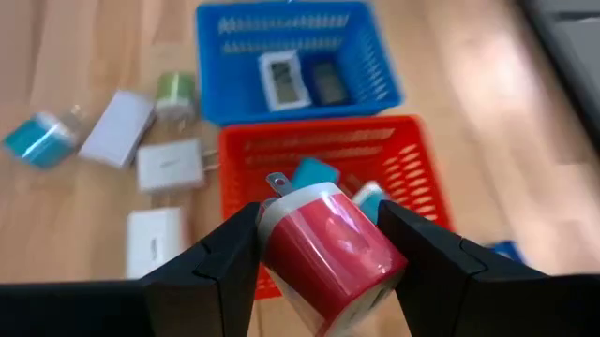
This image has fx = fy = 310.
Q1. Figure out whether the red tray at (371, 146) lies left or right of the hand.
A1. right

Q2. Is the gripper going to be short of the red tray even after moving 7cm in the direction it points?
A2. yes

